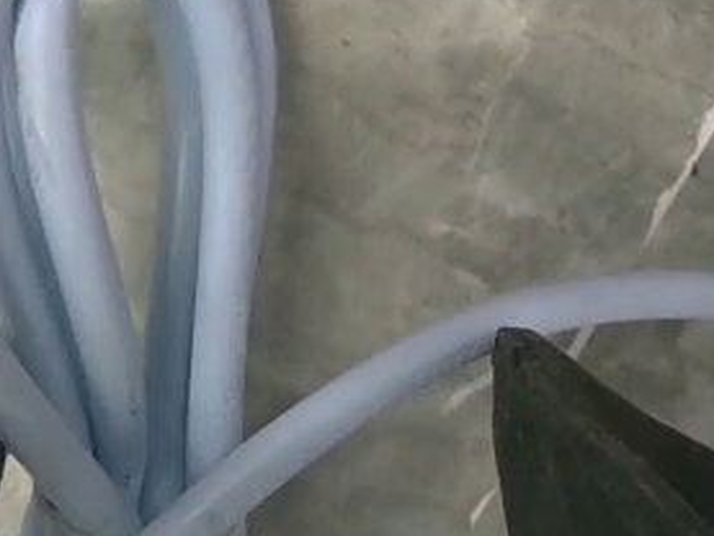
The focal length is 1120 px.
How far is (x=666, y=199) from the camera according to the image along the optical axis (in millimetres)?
183

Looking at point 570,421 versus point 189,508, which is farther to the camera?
point 189,508

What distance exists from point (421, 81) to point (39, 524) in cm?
8.9

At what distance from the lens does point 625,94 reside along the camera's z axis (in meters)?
0.18

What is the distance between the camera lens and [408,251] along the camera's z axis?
0.18 m

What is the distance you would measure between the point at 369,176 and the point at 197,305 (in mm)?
51

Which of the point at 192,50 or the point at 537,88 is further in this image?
the point at 537,88

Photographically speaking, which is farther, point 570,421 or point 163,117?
point 163,117

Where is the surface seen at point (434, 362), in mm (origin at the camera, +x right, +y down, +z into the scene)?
(11, 13, 161)

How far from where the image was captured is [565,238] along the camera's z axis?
0.601 ft

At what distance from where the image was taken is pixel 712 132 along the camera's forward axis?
7.16 inches

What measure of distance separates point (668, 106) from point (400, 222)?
47 millimetres

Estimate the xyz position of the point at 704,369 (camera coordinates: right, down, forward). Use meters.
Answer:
(0.056, 0.016, 0.186)

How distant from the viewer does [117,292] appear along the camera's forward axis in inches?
5.11

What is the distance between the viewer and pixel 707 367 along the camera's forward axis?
18.6 centimetres

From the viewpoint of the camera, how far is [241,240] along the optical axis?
13.8 cm

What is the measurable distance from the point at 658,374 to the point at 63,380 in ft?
0.33

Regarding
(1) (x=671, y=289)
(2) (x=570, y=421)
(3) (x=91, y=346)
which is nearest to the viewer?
(2) (x=570, y=421)

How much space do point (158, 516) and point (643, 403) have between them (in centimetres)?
8.4

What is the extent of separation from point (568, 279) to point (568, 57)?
0.117ft

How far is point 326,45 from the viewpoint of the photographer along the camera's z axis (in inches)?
7.05

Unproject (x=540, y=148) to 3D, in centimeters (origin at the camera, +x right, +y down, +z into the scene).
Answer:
(2.9, -1.9, 18.2)

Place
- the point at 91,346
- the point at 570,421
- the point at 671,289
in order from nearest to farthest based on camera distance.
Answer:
the point at 570,421, the point at 91,346, the point at 671,289
